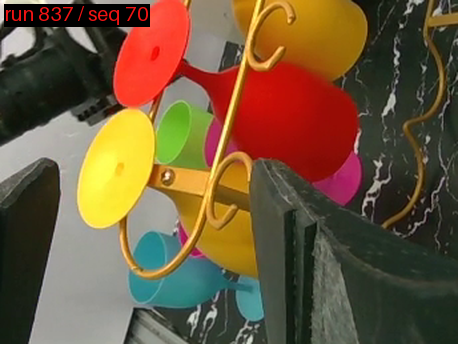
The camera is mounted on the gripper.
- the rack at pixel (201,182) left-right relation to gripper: right
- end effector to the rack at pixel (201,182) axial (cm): 5
